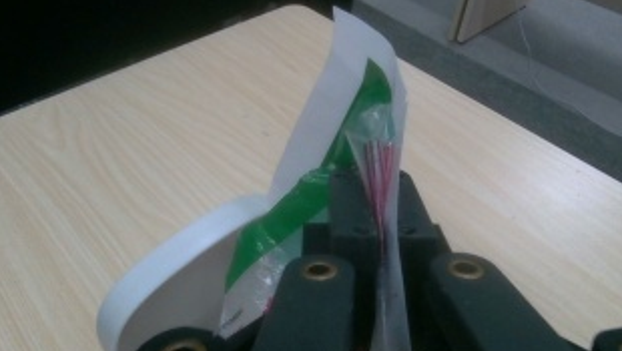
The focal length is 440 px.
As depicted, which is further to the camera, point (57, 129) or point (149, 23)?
point (149, 23)

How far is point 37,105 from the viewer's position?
0.44m

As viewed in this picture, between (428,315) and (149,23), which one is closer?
(428,315)

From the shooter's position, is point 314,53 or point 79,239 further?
point 314,53

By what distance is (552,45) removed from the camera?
178.9cm

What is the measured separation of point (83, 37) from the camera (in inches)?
30.31

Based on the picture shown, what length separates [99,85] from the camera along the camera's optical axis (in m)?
0.46

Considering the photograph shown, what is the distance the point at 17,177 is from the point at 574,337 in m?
0.46

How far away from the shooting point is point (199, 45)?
519 millimetres

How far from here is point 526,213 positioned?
0.37 m

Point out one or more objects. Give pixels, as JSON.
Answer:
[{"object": "green band", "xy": [326, 179]}]

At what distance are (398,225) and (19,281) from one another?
1.079ft

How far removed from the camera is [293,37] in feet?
1.77

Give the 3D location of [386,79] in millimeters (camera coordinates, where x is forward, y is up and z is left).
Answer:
(110, 24, -19)

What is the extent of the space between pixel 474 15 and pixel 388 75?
178.9cm

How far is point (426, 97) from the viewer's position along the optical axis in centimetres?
46.9

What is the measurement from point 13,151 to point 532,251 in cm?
45.5

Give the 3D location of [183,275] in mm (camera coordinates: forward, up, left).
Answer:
(128, -29, 37)
